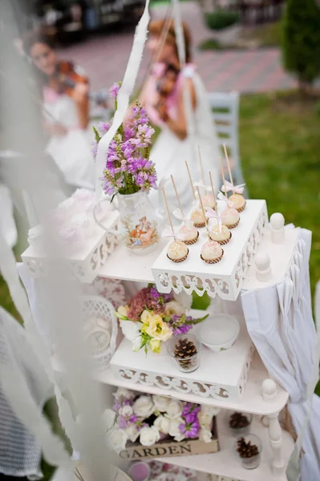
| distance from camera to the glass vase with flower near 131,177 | 171 centimeters |
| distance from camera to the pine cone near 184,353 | 171 centimeters |
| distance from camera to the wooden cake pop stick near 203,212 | 173 centimeters |
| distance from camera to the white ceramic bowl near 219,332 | 180 centimeters |
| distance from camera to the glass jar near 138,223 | 178 centimeters |
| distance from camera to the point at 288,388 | 174 centimeters |
